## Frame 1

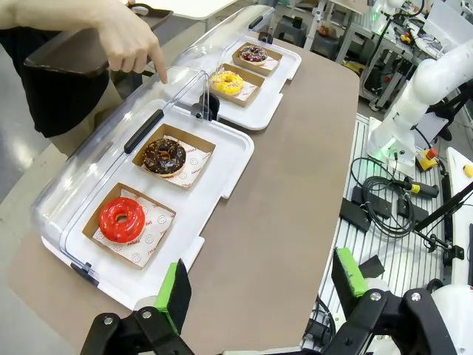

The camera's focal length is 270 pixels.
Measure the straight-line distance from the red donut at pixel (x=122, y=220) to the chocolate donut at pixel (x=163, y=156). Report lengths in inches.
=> 6.4
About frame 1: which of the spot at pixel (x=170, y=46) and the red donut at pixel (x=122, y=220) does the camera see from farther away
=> spot at pixel (x=170, y=46)
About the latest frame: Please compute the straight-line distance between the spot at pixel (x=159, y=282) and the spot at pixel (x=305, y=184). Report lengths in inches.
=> 15.3
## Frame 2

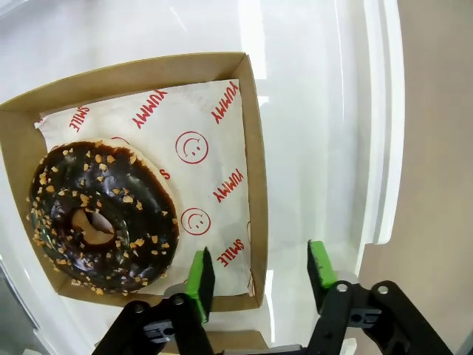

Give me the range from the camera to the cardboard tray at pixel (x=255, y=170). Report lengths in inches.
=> 5.2
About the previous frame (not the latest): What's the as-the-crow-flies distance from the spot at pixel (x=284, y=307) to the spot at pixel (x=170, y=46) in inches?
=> 98.0
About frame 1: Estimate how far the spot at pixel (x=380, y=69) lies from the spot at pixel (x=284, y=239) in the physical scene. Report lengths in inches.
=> 95.0
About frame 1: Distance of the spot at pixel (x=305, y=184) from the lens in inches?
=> 24.3
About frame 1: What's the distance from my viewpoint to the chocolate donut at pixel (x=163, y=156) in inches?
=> 22.1
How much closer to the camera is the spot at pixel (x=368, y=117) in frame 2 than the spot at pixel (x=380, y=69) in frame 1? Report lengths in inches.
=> 80.8
